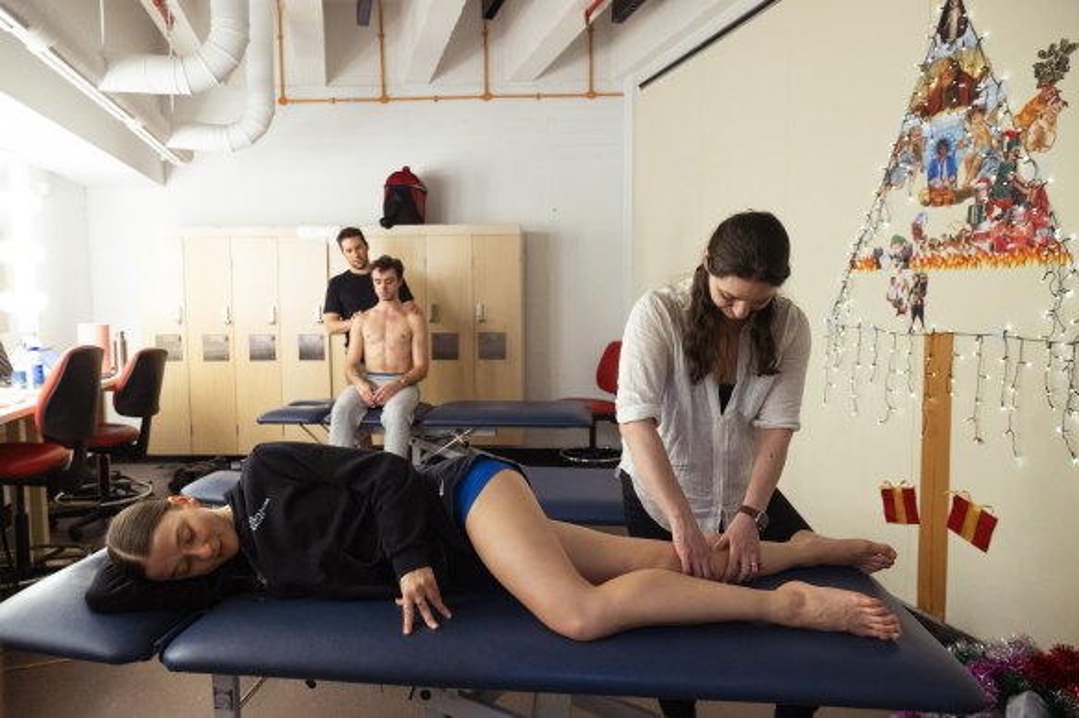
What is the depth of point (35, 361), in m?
3.541
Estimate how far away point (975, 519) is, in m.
1.659
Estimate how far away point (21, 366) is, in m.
3.598
